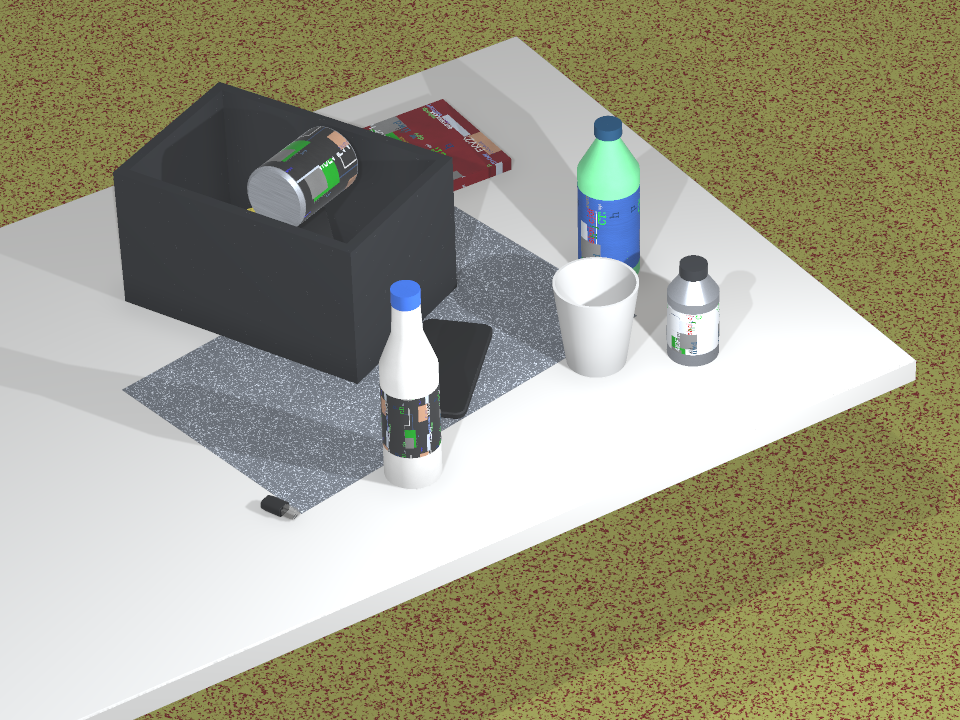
Operator: Tell me the distance between the cup at (595,313) and pixel (430,266). Round it. Tell me briefly.
Robot: About 0.2 metres apart.
Operator: The bottle at (409,395) from pixel (257,88), distance? Round it. Tell me briefly.
Robot: About 2.0 metres, straight-line.
Operator: Is the camera closer to pixel (668,291) than to pixel (172,22)? Yes or no?
Robot: Yes
Operator: Which is at a greater distance from the camera, the cup at (595,313) or pixel (202,706)? Answer in a sentence.
Robot: Pixel (202,706) is the more distant one.
Operator: Is the camera closer to pixel (257,88) than to pixel (430,266)? Yes or no?
Robot: No
